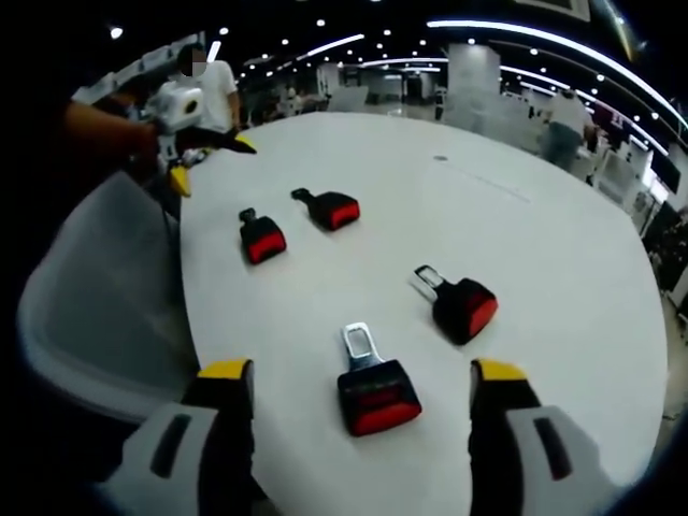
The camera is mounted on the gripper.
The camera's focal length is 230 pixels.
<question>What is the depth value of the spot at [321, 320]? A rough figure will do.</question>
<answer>~20 cm</answer>
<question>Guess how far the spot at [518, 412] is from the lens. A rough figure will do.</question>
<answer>~5 cm</answer>
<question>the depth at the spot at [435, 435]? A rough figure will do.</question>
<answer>~12 cm</answer>
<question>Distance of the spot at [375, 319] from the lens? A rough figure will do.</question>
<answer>~20 cm</answer>
